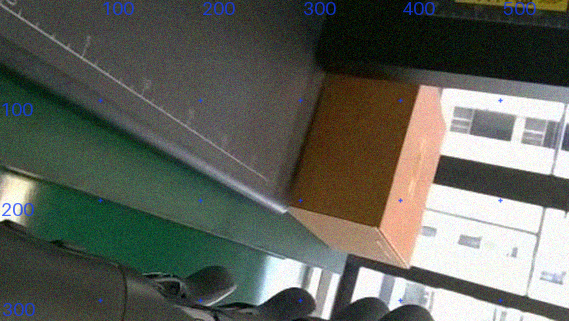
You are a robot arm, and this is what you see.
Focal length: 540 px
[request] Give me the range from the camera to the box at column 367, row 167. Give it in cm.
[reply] 52.8cm
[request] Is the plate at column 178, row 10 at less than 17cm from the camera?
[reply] nope
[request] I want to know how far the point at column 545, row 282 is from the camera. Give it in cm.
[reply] 280.1cm
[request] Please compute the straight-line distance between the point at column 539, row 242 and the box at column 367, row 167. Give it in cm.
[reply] 272.9cm
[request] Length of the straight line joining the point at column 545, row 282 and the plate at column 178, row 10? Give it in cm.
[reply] 296.4cm
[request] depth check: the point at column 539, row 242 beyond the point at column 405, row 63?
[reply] yep
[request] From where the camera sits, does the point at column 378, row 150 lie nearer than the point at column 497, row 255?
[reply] yep
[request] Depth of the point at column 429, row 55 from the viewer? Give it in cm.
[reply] 46.6cm
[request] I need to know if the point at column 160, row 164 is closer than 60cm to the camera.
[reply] yep
